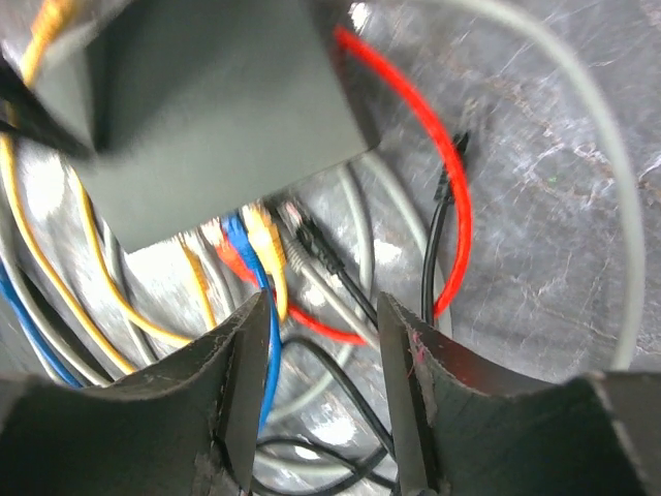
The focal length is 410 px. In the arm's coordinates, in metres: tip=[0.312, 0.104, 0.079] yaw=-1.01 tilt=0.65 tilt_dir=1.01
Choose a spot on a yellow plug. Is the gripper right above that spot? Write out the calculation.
Yellow plug: pixel (262, 231)
Spot straight below the gripper: (364, 254)
Gap right in the picture ~ -0.050 m
Gap up in the picture ~ 0.013 m
Picture right, in the arm's axes = (cos(yaw), sin(yaw)) = (cos(-1.01), sin(-1.01)) = (0.532, -0.847)
Picture up, in the arm's axes = (-sin(yaw), cos(yaw)) = (0.847, 0.532)
Move = gap right * picture right + gap up * picture up = -0.050 * (0.532, -0.847) + 0.013 * (0.847, 0.532) = (-0.016, 0.049) m
Goal = tip + move = (0.312, 0.104) + (-0.016, 0.049) = (0.296, 0.153) m
Distance to move = sqrt((-0.016)**2 + 0.049**2) = 0.052 m
Lined up (within 0.02 m)? 0.052 >= 0.02, so no
